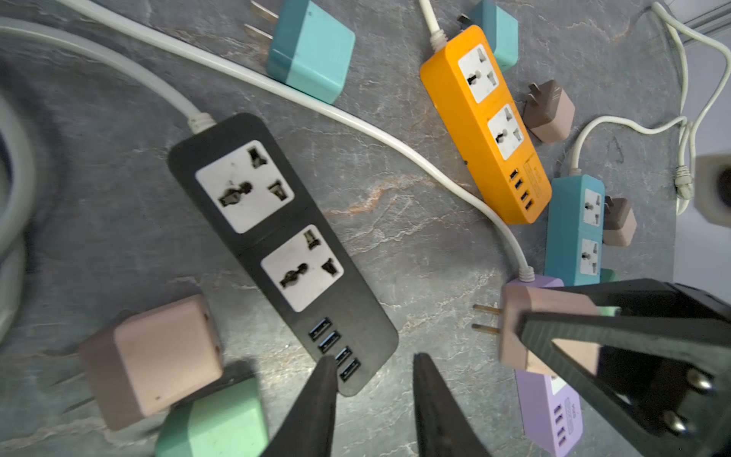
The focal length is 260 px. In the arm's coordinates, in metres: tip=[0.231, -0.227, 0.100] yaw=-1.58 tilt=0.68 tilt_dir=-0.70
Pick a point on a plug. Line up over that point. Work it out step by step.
Plug: at (549, 111)
Where the gripper would land: (320, 324)
Offset right in the image ≈ 0.229 m
Offset up in the image ≈ 0.159 m
Image right, in the arm's axes = (cos(yaw), sin(yaw)) = (cos(-1.58), sin(-1.58)) = (-0.009, -1.000)
Image up, in the arm's axes = (-sin(yaw), cos(yaw)) = (1.000, -0.009)
Move = offset right * image right + offset up * image up = 0.229 * (-0.009, -1.000) + 0.159 * (1.000, -0.009) = (0.157, -0.230) m
Target = tip + move = (0.231, -0.227) + (0.157, -0.230) = (0.388, -0.457) m
Length of the move = sqrt(0.157^2 + (-0.230)^2) = 0.278 m
Lined up already (within 0.02 m)? 0.278 >= 0.02, so no
